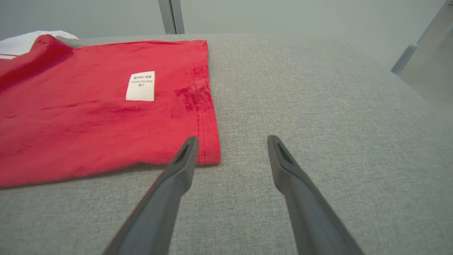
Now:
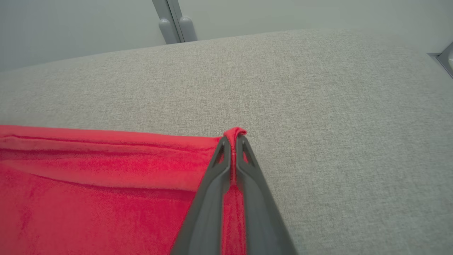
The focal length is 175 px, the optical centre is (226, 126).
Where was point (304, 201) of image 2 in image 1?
[274, 89]
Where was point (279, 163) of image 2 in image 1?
[258, 75]
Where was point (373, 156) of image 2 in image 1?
[317, 75]
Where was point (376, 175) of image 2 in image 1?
[318, 82]
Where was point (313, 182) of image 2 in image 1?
[279, 82]
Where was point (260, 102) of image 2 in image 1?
[245, 52]
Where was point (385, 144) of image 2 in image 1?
[325, 71]
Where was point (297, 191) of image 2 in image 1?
[269, 85]
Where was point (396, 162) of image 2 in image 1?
[332, 78]
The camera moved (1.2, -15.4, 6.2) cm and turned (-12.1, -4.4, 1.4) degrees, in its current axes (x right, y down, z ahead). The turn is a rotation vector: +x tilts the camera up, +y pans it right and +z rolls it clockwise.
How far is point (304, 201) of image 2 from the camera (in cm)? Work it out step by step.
Match in image 1: (274, 89)
Lens distortion: small
Without the rotation = (274, 89) rotated by (12.1, 4.4, -1.4) degrees = (291, 45)
Shift in y = 45 - 201 = -156 px
Pixels from centre = 45 - 126 = -81 px
Depth = (focal length · move down - pixels from centre · move ahead) / shift = (175 · (-15.4) - (-81) · 6.2) / (-156) = (-2695 - (-502.2)) / (-156) = -2192.8 / (-156) = 14.1 cm
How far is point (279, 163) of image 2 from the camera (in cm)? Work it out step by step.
Match in image 1: (258, 75)
Lens distortion: small
Without the rotation = (258, 75) rotated by (12.1, 4.4, -1.4) degrees = (274, 29)
Shift in y = 29 - 163 = -134 px
Pixels from centre = 29 - 126 = -97 px
Depth = (focal length · move down - pixels from centre · move ahead) / shift = (175 · (-15.4) - (-97) · 6.2) / (-134) = (-2695 - (-601.4)) / (-134) = -2093.6 / (-134) = 15.6 cm
